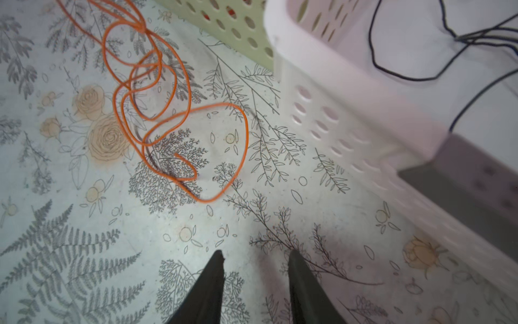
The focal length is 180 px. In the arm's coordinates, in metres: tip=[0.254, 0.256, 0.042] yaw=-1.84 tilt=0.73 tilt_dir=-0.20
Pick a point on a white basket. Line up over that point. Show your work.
White basket: at (405, 139)
Spot straight below the gripper: (256, 248)
Gap right in the picture ≈ 0.044 m
Gap up in the picture ≈ 0.040 m
Picture right, in the arm's axes = (cos(yaw), sin(yaw)) = (cos(-1.84), sin(-1.84)) = (-0.266, -0.964)
Picture up, in the arm's axes = (-sin(yaw), cos(yaw)) = (0.964, -0.266)
Move = gap right · picture right + gap up · picture up = 0.044 · (-0.266, -0.964) + 0.040 · (0.964, -0.266) = (0.027, -0.053) m
Target = tip + move = (0.254, 0.256) + (0.027, -0.053) = (0.281, 0.203) m
Length of the move = √(0.027² + (-0.053)²) = 0.059 m
Lined up before the move (within 0.02 m)? 0.059 ≥ 0.02, so no
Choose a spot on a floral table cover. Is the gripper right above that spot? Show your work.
Floral table cover: at (110, 242)
Spot straight below the gripper: (256, 248)
Gap right in the picture ≈ -0.107 m
Gap up in the picture ≈ 0.003 m
Picture right, in the arm's axes = (cos(yaw), sin(yaw)) = (cos(-1.84), sin(-1.84)) = (-0.266, -0.964)
Picture up, in the arm's axes = (-sin(yaw), cos(yaw)) = (0.964, -0.266)
Move = gap right · picture right + gap up · picture up = -0.107 · (-0.266, -0.964) + 0.003 · (0.964, -0.266) = (0.031, 0.102) m
Target = tip + move = (0.254, 0.256) + (0.031, 0.102) = (0.285, 0.358) m
Length of the move = √(0.031² + 0.102²) = 0.107 m
Lined up (within 0.02 m)? 0.107 ≥ 0.02, so no
